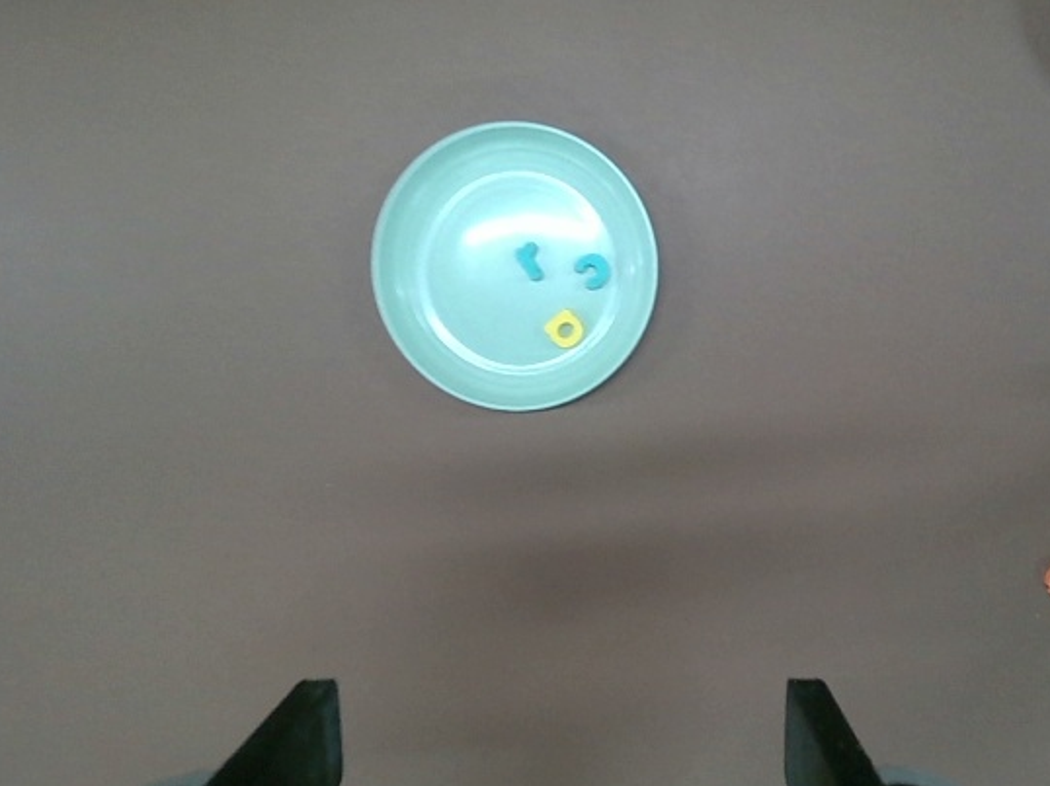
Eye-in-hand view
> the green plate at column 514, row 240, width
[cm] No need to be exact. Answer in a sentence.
In reality, the green plate at column 514, row 240 is 20 cm wide.
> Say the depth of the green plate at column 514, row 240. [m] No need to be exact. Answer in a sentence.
Seen from the camera, the green plate at column 514, row 240 lies at a depth of 0.54 m.
